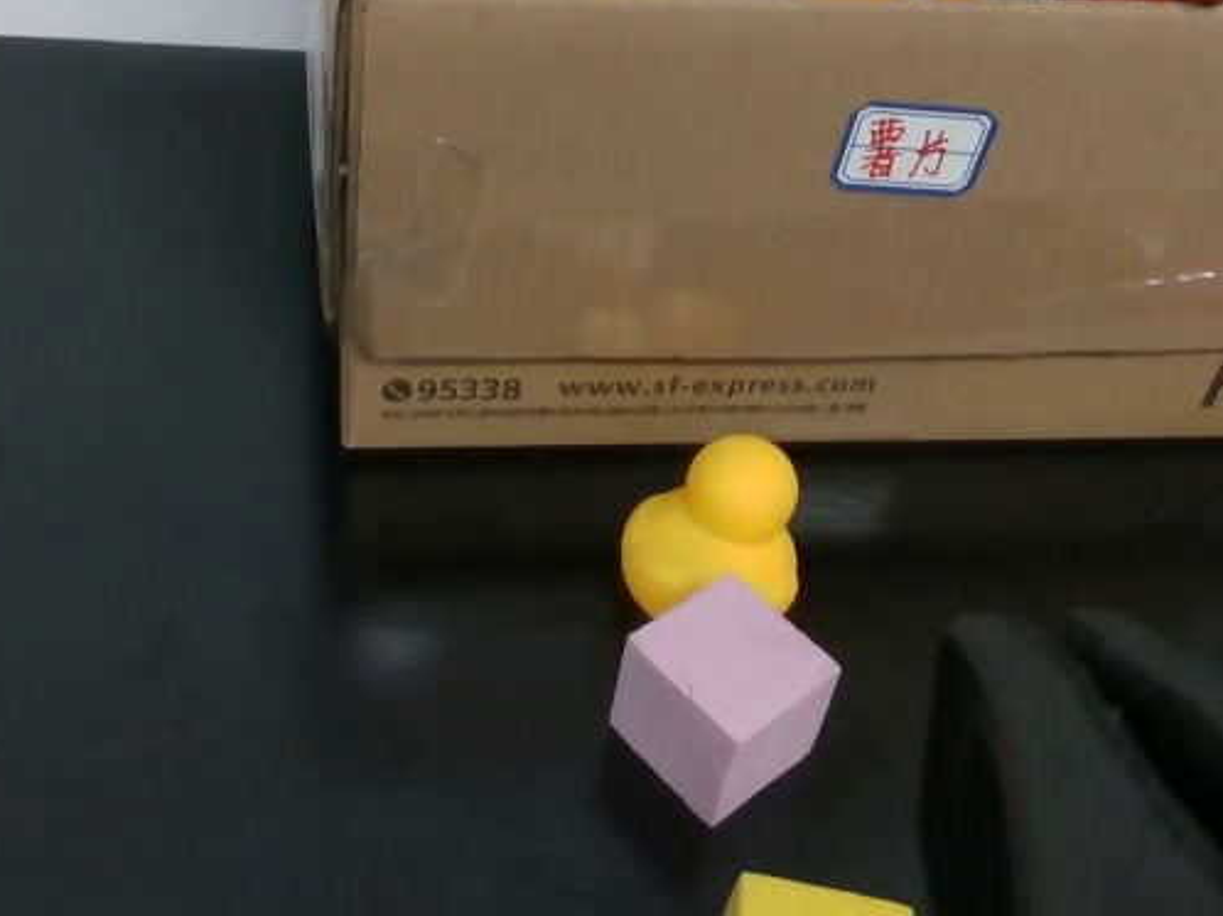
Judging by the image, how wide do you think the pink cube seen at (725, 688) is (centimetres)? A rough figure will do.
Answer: Just about 5 cm.
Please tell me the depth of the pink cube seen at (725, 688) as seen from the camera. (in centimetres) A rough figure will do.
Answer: Its depth is about 35 cm.
